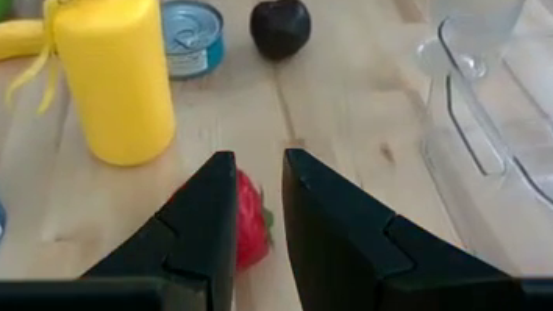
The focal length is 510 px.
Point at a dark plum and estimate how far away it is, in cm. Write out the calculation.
Pixel: (280, 25)
Edge pixels: (252, 35), (310, 22)
Span in pixels = √((310 − 252)² + (35 − 22)²) = 59 px
Real span ≈ 5.3 cm
Distance = focal length × real span ÷ span in pixels = 510 × 5.3 ÷ 59 = 45.8 cm
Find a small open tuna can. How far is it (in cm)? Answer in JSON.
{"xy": [191, 36], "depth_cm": 46.6}
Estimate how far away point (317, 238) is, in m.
0.080
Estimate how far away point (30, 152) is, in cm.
41.0
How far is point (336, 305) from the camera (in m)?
0.073
